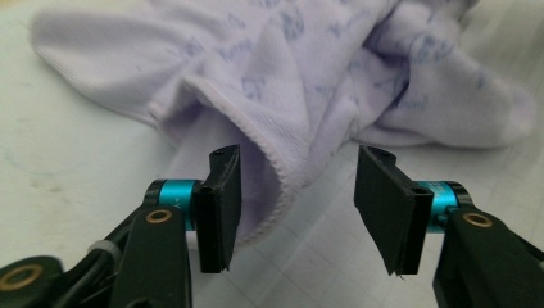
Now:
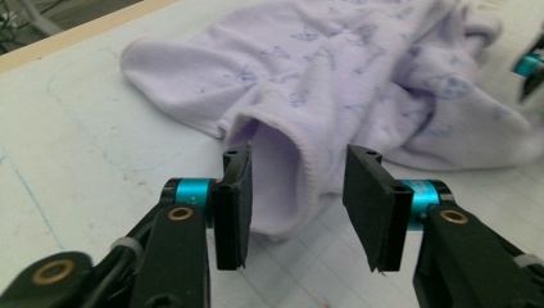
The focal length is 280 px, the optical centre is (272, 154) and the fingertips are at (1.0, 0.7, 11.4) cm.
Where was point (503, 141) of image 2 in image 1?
[489, 115]
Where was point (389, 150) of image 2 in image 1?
[361, 129]
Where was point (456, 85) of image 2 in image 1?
[432, 44]
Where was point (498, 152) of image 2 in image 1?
[484, 128]
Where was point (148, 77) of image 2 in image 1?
[68, 55]
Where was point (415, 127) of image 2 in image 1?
[389, 100]
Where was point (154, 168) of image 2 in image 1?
[73, 169]
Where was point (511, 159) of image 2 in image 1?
[499, 138]
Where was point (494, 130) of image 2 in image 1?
[478, 101]
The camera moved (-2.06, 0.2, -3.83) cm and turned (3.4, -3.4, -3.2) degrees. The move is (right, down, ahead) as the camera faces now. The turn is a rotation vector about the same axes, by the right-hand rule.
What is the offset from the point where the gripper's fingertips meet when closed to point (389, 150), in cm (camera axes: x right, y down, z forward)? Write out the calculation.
Match in image 1: (361, 129)
Lens distortion: small
With the camera's turn undone = (361, 129) rotated by (-3.4, 3.4, 3.2) degrees = (380, 151)
Shift in x = 380 − 389 = -9 px, too small to triangulate
Depth by eye ≈ 20.8 cm
Right of the camera = (x − centre x) × depth ÷ focal length = (389 − 272) × 20.8 ÷ 280 = 8.7 cm
Down from the camera = (y − centre y) × depth ÷ focal length = (150 − 154) × 20.8 ÷ 280 = -0.3 cm
From the fingertips = (right, down, depth) − fingertips = (8.7, -0.3, 20.8) − (1.0, 0.7, 11.4) = (7.7, -1.0, 9.4) cm
Between the fingers? no
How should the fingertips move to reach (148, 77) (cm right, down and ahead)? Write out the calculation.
Match in image 1: (68, 55)
Lens distortion: small
With the camera's turn undone = (68, 55) rotated by (-3.4, 3.4, 3.2) degrees = (101, 67)
Shift in x = 101 − 148 = -47 px
Pixels from centre = 101 − 272 = -171 px
Depth = (focal length × move right − pixels from centre × move ahead) ÷ shift = (280 × (-2.06) − (-171) × (-3.83)) ÷ (-47) = (-576.8 − 654.93) ÷ (-47) = -1231.73 ÷ (-47) = 26.2 cm
Right of the camera = (x − centre x) × depth ÷ focal length = (148 − 272) × 26.2 ÷ 280 = -11.6 cm
Down from the camera = (y − centre y) × depth ÷ focal length = (77 − 154) × 26.2 ÷ 280 = -7.2 cm
From the fingertips = (right, down, depth) − fingertips = (-11.6, -7.2, 26.2) − (1.0, 0.7, 11.4) = (-12.6, -7.9, 14.8) cm
Between the fingers? no
